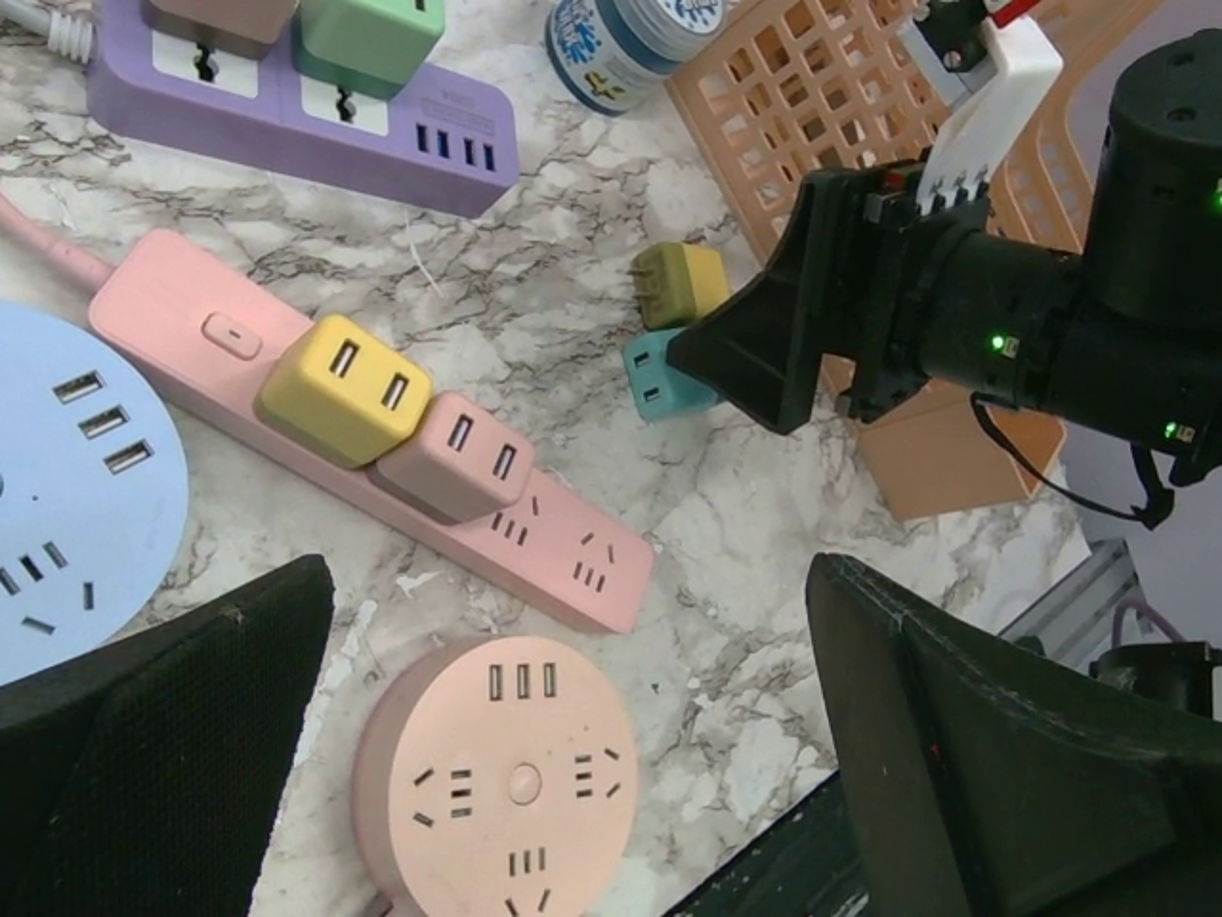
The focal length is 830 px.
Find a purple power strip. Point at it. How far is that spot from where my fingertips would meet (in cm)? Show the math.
Where the fingertips would meet: pixel (568, 572), depth ~ 14.9 cm
Purple power strip: pixel (419, 151), depth ~ 33.0 cm
Forward = object depth - fingertip depth = 33.0 - 14.9 = 18.1 cm
Right of the fingertips ~ -6.9 cm
Down from the fingertips ~ -14.5 cm
Straight-line distance = sqrt(forward**2 + right**2 + down**2) = sqrt(18.1**2 + (-6.9)**2 + (-14.5)**2) = 24.2 cm
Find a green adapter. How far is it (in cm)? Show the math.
Location: (361, 39)
Edge pixels: (294, 50), (430, 50)
Size in pixels = 430 - 294 = 136 px
Physical size ~ 4.8 cm
Distance = focal length * physical size / size in pixels = 830 * 4.8 / 136 = 29.3 cm
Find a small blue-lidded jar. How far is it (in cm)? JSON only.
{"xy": [621, 42], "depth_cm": 40.2}
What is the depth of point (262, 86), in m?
0.292
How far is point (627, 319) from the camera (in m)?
0.426
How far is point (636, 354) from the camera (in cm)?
41.1
